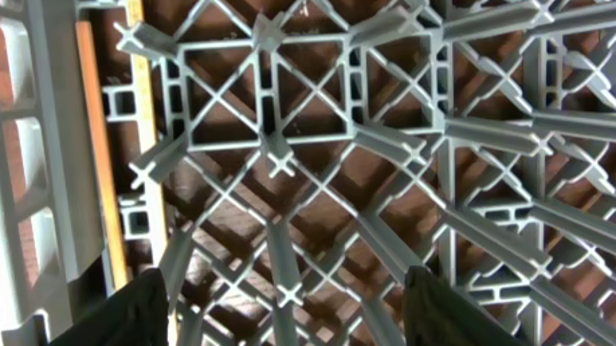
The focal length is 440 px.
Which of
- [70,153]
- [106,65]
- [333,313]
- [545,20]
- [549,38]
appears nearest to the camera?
[545,20]

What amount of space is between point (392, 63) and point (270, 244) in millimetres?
116

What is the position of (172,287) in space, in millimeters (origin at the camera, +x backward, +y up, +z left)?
(-184, -49, 58)

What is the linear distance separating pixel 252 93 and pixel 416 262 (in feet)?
0.403

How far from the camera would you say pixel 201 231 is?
26.2cm

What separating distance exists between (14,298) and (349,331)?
0.181m

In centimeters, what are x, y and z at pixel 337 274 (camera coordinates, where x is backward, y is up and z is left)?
(-27.7, -6.2, -1.8)

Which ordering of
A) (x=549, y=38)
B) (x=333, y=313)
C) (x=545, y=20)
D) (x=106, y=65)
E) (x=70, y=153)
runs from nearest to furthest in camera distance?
(x=545, y=20), (x=70, y=153), (x=106, y=65), (x=549, y=38), (x=333, y=313)

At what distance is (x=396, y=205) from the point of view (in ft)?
0.900

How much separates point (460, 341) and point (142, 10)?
0.226 metres

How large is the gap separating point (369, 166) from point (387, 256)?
74 millimetres

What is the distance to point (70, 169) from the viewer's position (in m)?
0.202

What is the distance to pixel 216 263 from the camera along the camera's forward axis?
248 mm

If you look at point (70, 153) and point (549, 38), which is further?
point (549, 38)

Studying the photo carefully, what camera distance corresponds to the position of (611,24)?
0.666 feet

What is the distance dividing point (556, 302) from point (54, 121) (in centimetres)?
28.3

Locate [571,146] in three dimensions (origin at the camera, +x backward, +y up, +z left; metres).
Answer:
(-0.263, 0.016, -0.152)

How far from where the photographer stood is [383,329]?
23.9 cm

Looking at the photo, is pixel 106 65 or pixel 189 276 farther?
pixel 189 276

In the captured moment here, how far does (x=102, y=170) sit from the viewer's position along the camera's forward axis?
0.732 ft

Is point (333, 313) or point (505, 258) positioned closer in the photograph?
point (505, 258)

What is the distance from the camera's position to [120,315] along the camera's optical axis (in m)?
0.070

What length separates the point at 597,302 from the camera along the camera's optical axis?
294 mm
